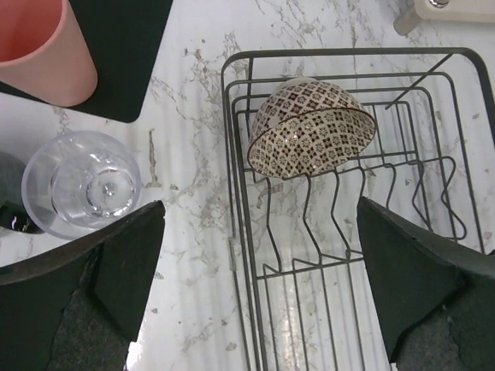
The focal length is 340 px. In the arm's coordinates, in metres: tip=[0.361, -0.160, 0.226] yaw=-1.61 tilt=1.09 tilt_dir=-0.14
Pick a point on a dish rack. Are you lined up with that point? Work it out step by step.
Dish rack: at (433, 165)
Where the gripper would land if lowered straight down: (224, 223)
Error right in the image: about 0.257 m
Error up in the image: about 0.072 m
Image right, in the arm's axes = (cos(yaw), sin(yaw)) = (cos(-1.61), sin(-1.61)) = (-0.039, -0.999)
Image up, in the arm's axes = (-sin(yaw), cos(yaw)) = (0.999, -0.039)
Move = error right * image right + error up * image up = 0.257 * (-0.039, -0.999) + 0.072 * (0.999, -0.039) = (0.062, -0.260) m
Target = tip + move = (0.361, -0.160) + (0.062, -0.260) = (0.423, -0.420) m
Distance to move = sqrt(0.062^2 + (-0.260)^2) = 0.267 m
Lined up (within 0.02 m)? 0.267 >= 0.02, so no
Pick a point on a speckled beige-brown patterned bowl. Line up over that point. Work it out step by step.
Speckled beige-brown patterned bowl: at (313, 126)
Where the gripper would land if lowered straight down: (224, 223)
Error right in the image: about 0.064 m
Error up in the image: about 0.077 m
Image right, in the arm's axes = (cos(yaw), sin(yaw)) = (cos(-1.61), sin(-1.61)) = (-0.039, -0.999)
Image up, in the arm's axes = (-sin(yaw), cos(yaw)) = (0.999, -0.039)
Move = error right * image right + error up * image up = 0.064 * (-0.039, -0.999) + 0.077 * (0.999, -0.039) = (0.074, -0.067) m
Target = tip + move = (0.361, -0.160) + (0.074, -0.067) = (0.435, -0.227) m
Distance to move = sqrt(0.074^2 + (-0.067)^2) = 0.100 m
Lined up before the move (within 0.02 m)? 0.100 >= 0.02, so no
